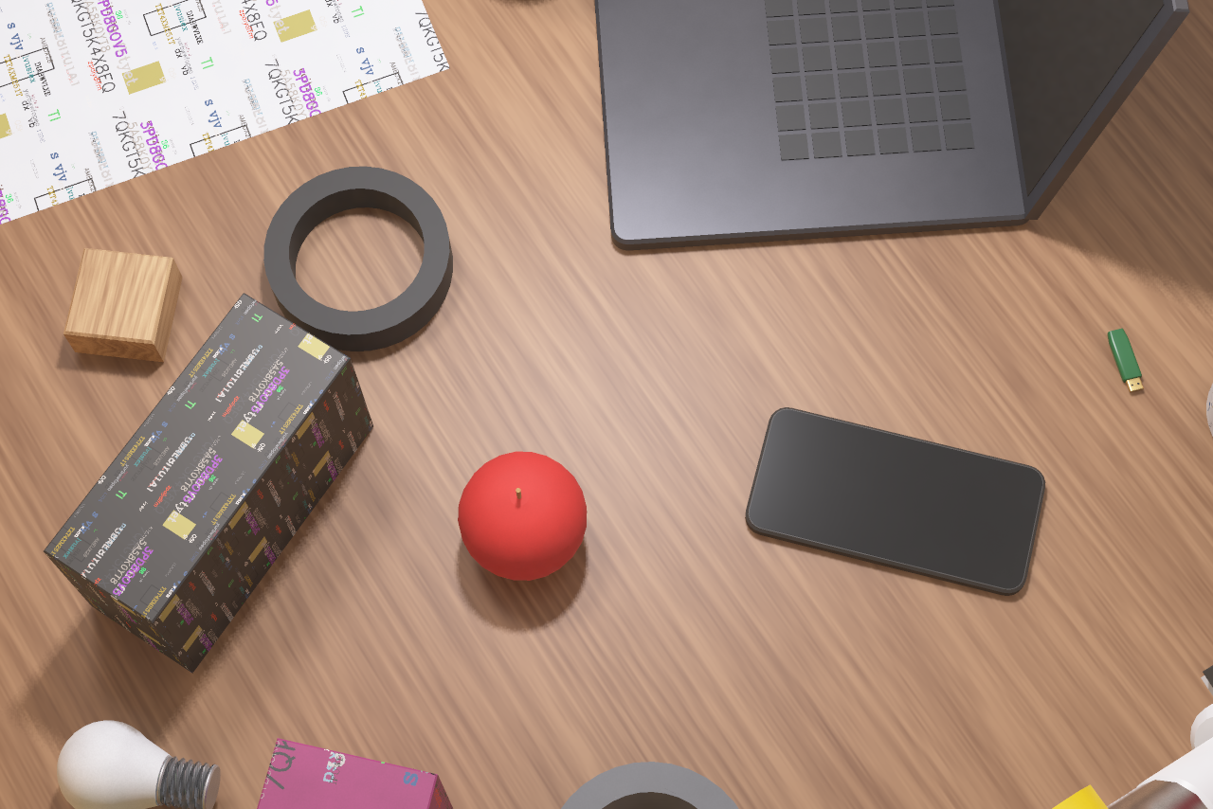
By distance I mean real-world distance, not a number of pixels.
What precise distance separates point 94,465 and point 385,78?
285 millimetres

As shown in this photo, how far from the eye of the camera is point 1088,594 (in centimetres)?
112.9

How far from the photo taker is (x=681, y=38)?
1244 millimetres

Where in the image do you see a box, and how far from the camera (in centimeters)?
(214, 482), 105.5 centimeters

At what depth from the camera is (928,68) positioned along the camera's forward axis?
123.3cm

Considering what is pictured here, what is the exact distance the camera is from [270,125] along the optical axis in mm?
1241

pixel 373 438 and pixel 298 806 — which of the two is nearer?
pixel 298 806

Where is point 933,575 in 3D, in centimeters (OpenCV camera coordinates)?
(17.4, 9.1, 112.8)

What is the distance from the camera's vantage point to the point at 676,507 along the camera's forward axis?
3.776 ft

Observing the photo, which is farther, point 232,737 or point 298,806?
point 232,737

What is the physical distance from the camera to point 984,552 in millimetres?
1130

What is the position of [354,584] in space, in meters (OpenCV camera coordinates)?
(-0.135, 0.097, 1.138)

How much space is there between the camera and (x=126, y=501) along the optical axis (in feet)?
3.451

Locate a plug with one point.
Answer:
(1125, 359)

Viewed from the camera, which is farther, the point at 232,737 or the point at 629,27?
the point at 629,27

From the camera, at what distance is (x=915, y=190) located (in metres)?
1.205

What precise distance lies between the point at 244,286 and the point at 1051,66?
1.528ft

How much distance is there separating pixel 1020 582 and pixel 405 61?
18.49 inches

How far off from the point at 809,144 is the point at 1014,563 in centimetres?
27.0
